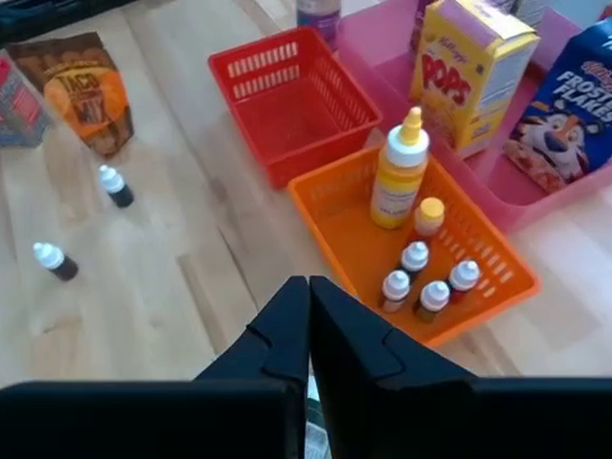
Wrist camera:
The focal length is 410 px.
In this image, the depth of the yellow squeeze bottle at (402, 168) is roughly 291mm.
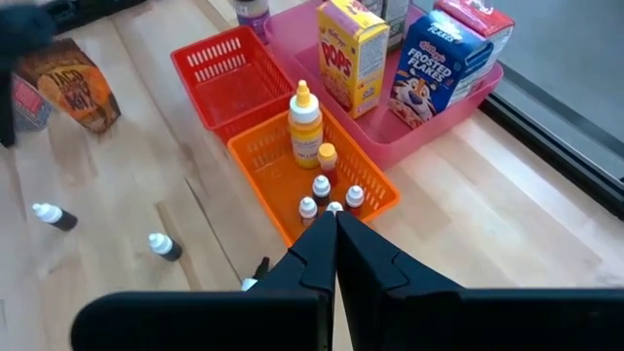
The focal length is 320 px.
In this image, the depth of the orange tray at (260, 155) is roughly 367mm.
